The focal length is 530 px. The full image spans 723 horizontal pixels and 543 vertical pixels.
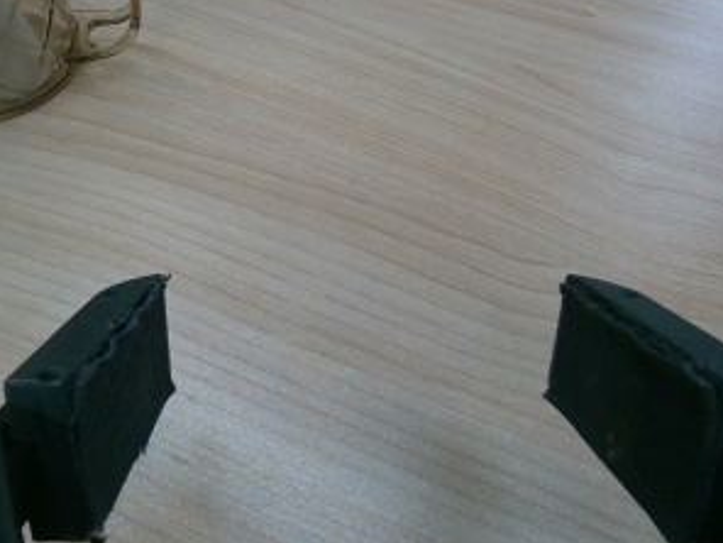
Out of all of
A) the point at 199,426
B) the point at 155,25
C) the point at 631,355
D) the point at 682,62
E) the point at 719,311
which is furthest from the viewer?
the point at 682,62

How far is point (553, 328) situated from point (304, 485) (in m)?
0.081

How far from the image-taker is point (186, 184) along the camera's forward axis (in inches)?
6.58

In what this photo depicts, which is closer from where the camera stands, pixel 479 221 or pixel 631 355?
pixel 631 355

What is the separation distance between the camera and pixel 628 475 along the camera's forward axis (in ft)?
0.267

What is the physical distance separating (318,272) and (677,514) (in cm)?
10.3

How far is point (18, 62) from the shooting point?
163mm

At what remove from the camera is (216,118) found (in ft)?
0.609

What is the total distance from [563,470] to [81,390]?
113 mm

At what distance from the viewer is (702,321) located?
162mm

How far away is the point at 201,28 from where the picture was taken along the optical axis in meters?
0.216

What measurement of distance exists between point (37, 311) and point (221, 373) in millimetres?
53

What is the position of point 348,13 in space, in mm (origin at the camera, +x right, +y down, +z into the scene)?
(-6, -113, 232)

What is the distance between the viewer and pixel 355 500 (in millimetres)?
121

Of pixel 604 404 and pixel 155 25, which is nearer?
pixel 604 404

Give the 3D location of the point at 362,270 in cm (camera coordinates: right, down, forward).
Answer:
(0.0, 0.0, 15.7)

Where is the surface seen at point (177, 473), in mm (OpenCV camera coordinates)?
(-42, 46, 118)

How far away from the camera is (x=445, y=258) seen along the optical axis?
0.535ft

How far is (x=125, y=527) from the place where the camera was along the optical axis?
11.1 cm

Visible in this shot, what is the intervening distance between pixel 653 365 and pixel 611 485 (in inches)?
2.80

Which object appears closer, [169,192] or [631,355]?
[631,355]

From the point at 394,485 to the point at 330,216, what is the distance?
81 millimetres

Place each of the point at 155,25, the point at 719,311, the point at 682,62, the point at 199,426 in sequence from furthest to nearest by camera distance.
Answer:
the point at 682,62 → the point at 155,25 → the point at 719,311 → the point at 199,426
